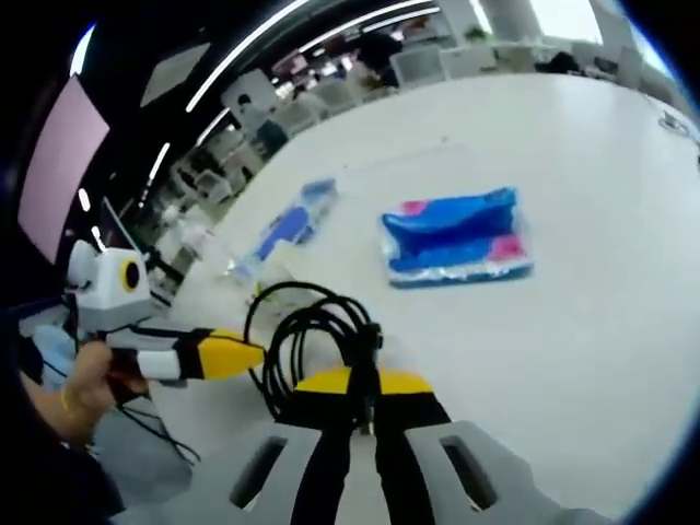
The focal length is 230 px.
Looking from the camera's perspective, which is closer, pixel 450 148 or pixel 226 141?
pixel 450 148

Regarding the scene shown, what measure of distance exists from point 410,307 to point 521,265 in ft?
0.330

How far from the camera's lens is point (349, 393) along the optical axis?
8.1cm

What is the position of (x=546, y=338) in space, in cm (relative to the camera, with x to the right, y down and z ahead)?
(13.2, 5.1, 12.0)

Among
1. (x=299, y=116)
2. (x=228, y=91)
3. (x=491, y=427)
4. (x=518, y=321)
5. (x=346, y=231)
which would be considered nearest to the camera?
(x=491, y=427)

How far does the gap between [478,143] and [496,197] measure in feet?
0.480

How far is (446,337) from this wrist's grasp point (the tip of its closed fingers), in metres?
0.063

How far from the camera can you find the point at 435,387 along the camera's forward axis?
0.142m

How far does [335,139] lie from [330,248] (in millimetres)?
466

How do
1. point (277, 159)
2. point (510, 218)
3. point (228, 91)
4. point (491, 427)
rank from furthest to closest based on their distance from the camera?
1. point (228, 91)
2. point (277, 159)
3. point (510, 218)
4. point (491, 427)

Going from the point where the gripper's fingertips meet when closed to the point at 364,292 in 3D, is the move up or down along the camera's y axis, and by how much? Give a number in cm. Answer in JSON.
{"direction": "up", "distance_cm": 3.1}

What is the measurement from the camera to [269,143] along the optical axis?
286.8cm

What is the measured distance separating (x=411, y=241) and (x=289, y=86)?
373.1 cm

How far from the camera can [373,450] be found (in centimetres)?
13.0

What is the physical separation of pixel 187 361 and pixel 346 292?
16.2cm

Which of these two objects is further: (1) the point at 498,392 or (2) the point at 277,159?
(2) the point at 277,159

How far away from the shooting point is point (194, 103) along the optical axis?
3107 millimetres

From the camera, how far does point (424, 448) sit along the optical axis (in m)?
0.046

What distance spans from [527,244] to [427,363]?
136 millimetres

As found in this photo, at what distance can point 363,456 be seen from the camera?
129 mm

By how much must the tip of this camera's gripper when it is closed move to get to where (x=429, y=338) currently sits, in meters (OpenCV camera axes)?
(0.041, 0.000, 0.039)

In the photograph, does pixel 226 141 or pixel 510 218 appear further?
pixel 226 141

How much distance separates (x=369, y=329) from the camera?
149 mm

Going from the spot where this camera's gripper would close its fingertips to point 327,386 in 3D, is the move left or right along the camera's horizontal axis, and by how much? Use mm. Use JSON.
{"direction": "left", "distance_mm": 25}

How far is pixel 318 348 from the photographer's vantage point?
207 mm

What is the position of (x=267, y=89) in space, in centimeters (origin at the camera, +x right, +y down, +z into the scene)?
(-201.5, -384.8, 362.0)

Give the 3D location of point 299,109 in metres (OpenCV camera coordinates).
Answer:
(-0.766, -1.960, 2.341)
